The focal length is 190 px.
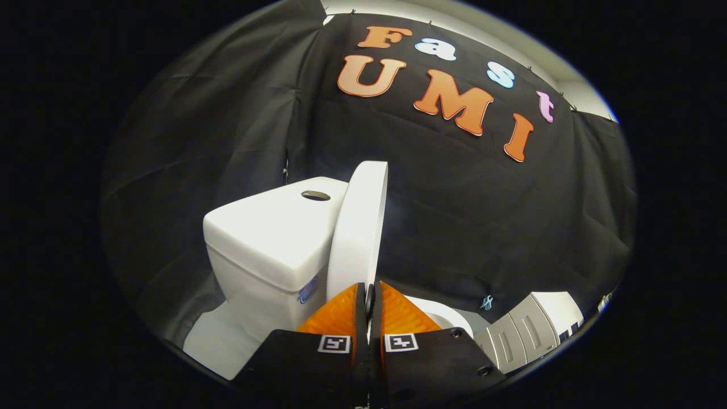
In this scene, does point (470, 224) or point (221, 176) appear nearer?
point (221, 176)

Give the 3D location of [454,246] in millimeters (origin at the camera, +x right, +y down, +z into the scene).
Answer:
(506, 234, 998)

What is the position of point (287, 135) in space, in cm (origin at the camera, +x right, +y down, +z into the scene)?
(-45.7, -50.0, 90.3)

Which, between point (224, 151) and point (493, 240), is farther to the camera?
point (493, 240)

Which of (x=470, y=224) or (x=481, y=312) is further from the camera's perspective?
(x=481, y=312)

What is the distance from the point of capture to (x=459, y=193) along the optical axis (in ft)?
2.946

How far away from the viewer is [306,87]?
32.28 inches

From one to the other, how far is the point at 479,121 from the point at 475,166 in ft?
0.959

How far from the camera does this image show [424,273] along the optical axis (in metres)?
1.090

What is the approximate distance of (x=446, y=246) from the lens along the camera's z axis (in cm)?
100.5

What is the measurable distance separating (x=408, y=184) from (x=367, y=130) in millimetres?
392

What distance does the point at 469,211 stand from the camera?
36.02 inches

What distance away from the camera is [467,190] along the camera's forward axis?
883 millimetres

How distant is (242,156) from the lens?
73.6 cm

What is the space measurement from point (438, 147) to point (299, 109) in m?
0.822

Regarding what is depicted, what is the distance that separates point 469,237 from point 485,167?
1.536ft

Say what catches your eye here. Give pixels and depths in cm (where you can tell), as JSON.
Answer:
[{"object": "tank", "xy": [267, 244]}, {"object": "white seat", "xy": [448, 315], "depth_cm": 51.4}, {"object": "small blue sticker", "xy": [308, 289]}, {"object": "round flush button", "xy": [316, 195]}, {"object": "black cloth wall", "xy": [466, 227], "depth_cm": 94.7}, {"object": "toilet lid", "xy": [359, 233]}]

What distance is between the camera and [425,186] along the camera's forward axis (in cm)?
91.9
